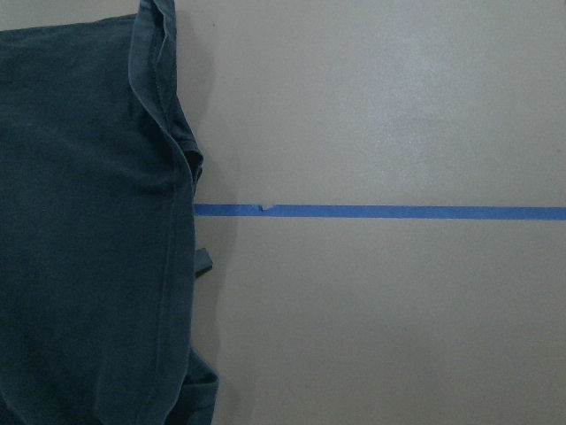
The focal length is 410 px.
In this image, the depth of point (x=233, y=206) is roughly 327 millimeters.
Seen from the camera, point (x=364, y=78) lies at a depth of 355 millimeters.
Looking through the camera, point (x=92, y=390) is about 284 millimeters away.
